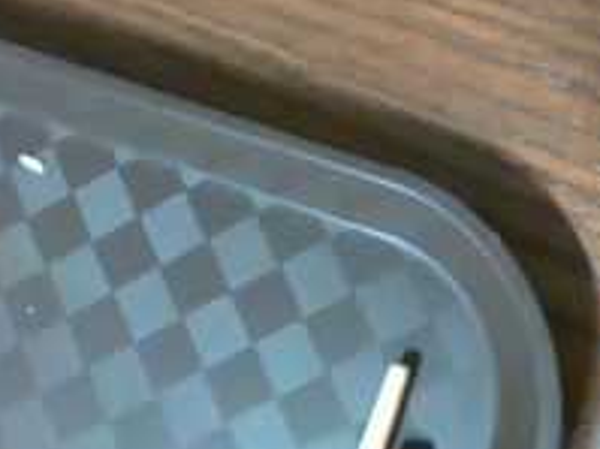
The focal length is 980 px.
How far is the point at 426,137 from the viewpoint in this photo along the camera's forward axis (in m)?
0.209

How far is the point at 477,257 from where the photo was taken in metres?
0.197

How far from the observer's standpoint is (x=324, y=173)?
21.1 centimetres

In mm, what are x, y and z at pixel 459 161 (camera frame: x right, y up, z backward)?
(34, 13, -205)

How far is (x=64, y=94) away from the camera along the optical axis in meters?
0.238

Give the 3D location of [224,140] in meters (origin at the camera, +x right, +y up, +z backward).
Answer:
(-0.015, 0.018, -0.221)

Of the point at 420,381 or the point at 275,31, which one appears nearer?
the point at 420,381

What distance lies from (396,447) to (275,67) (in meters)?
0.087

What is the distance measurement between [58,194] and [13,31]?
1.70 inches

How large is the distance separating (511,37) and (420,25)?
0.80 inches

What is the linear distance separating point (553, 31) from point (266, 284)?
81 millimetres

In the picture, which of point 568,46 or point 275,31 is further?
point 275,31

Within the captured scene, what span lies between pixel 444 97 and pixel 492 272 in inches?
1.56

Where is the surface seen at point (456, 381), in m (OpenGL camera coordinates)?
(0.032, -0.032, -0.197)

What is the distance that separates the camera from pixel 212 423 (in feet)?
0.719

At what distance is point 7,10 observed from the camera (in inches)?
9.96

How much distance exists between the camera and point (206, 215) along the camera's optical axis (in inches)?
8.79

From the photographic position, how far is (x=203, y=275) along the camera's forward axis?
0.730 feet

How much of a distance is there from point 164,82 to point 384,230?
6.4 centimetres

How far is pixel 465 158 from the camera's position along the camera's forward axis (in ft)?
0.672

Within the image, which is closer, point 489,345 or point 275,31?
point 489,345
